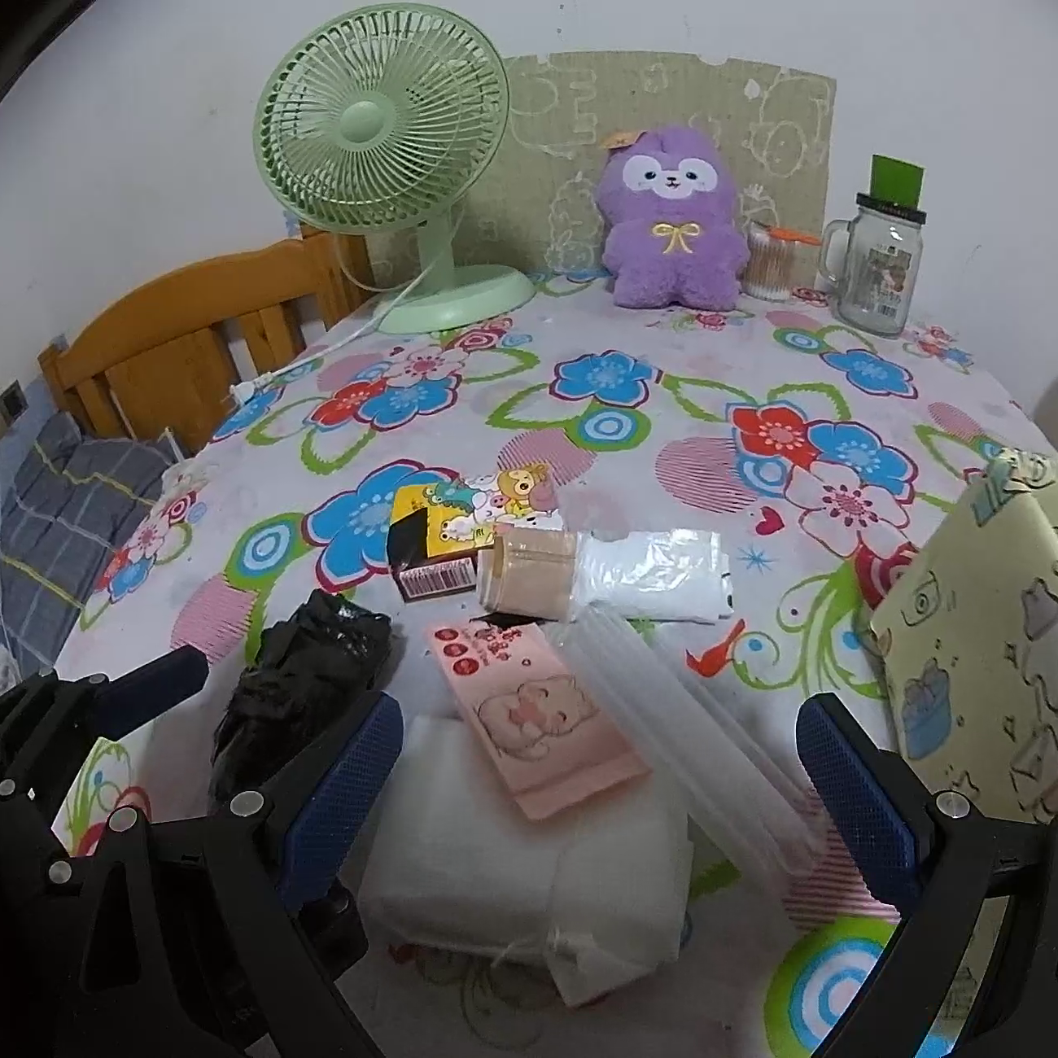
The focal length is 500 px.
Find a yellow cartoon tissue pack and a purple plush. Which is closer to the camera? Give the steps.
Yellow cartoon tissue pack: pixel (441, 523), depth: about 20.0 cm
Purple plush: pixel (667, 196), depth: about 37.3 cm
Compare the depths: 20.0 < 37.3
Answer: yellow cartoon tissue pack
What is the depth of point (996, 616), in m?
0.10
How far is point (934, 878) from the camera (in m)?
0.05
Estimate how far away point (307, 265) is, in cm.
48.1
